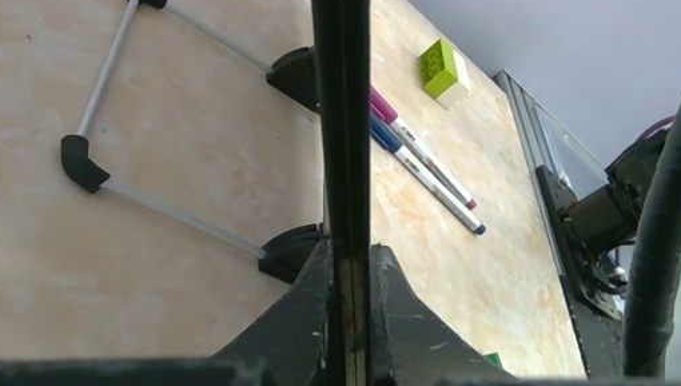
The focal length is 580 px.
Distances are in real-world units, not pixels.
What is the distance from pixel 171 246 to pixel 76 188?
0.045 m

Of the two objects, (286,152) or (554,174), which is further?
(554,174)

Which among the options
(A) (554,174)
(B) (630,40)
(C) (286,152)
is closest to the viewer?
(C) (286,152)

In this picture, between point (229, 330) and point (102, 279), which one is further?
point (229, 330)

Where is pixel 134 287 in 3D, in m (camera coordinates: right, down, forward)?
(-0.080, 0.037, 0.227)

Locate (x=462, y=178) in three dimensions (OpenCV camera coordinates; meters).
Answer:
(0.111, -0.013, 0.524)

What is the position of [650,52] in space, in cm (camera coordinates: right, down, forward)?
(45.8, -20.7, 83.2)

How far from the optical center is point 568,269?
1.860ft

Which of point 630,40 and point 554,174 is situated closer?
point 554,174

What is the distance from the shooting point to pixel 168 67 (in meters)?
0.317

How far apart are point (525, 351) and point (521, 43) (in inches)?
21.30

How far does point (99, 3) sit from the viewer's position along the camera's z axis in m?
0.306

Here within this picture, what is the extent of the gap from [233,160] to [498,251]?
26.9cm

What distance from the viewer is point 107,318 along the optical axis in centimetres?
21.3

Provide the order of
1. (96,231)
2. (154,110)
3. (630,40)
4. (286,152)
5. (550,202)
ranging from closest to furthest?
(96,231) → (154,110) → (286,152) → (550,202) → (630,40)

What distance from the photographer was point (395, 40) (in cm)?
60.7

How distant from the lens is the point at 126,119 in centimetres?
27.5

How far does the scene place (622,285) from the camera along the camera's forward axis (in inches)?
23.75

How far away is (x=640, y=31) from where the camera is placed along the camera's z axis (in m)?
0.809

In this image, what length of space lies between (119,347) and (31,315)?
0.032m

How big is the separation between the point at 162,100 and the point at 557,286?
0.404 meters

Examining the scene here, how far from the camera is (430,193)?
0.460 m

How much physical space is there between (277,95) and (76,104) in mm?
146
